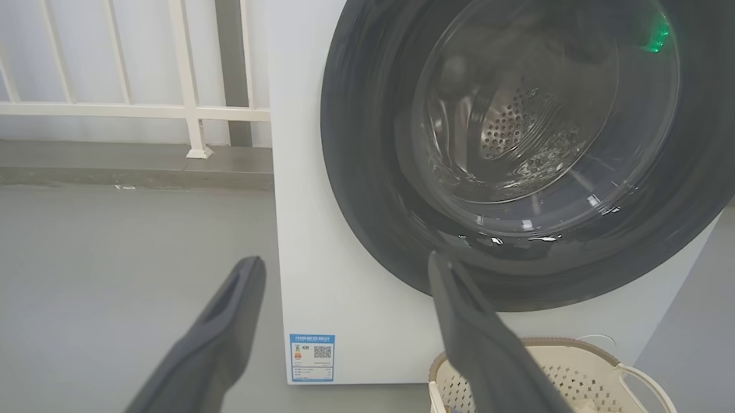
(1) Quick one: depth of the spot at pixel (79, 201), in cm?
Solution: ~114.5 centimetres
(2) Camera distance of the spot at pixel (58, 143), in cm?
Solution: ~132.6 centimetres
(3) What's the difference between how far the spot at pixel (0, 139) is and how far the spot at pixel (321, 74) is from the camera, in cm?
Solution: ~89.6 centimetres
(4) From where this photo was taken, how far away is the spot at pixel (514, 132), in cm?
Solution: ~48.5 centimetres
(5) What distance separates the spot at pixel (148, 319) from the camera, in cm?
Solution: ~73.3 centimetres
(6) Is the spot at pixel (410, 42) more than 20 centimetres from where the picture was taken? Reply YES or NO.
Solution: YES
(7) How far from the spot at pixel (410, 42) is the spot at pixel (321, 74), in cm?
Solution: ~9.2 centimetres
